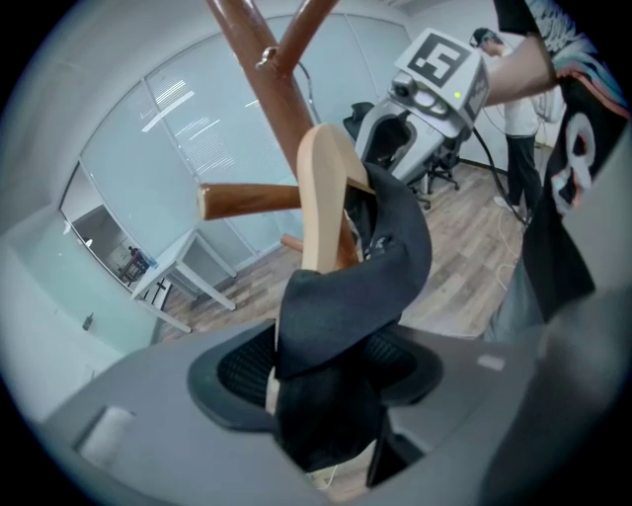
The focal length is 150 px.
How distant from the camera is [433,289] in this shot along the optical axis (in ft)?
2.778

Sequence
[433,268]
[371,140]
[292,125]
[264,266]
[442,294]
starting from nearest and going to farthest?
[292,125] < [371,140] < [442,294] < [433,268] < [264,266]

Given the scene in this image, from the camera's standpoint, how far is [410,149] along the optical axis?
0.137 meters

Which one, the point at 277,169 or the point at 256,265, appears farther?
the point at 256,265

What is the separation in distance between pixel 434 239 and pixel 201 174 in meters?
2.212

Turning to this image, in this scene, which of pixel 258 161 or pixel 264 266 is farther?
pixel 264 266

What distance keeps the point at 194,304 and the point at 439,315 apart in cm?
264.8

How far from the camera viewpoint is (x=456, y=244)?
972 mm

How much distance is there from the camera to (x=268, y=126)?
45.28 inches

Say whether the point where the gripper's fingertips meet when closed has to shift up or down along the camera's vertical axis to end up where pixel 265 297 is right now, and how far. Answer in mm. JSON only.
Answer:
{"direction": "down", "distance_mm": 414}

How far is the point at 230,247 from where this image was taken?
1617mm

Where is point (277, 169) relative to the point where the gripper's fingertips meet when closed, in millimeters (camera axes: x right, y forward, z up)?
(-420, 1293, 874)

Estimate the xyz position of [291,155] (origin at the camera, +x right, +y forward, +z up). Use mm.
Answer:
(-21, 105, 73)

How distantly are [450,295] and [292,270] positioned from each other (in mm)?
1335

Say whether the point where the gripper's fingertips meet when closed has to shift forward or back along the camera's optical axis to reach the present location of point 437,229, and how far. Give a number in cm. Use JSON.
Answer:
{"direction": "forward", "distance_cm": 104.1}

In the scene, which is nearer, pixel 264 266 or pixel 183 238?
pixel 183 238

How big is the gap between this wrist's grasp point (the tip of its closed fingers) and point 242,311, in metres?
1.518

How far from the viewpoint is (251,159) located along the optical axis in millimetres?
1254

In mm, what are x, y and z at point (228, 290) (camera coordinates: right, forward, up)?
(-1074, 1605, -493)

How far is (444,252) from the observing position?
3.212 feet

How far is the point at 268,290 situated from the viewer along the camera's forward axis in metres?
1.402

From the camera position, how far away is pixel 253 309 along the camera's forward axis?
128.6 cm

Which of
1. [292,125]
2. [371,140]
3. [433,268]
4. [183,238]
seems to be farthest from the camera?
[183,238]

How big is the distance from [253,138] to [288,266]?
1.321 m

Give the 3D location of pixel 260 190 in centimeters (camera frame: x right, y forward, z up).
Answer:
(-3.2, 7.7, 3.3)

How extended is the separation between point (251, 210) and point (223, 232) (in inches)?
69.29

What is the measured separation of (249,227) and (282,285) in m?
0.764
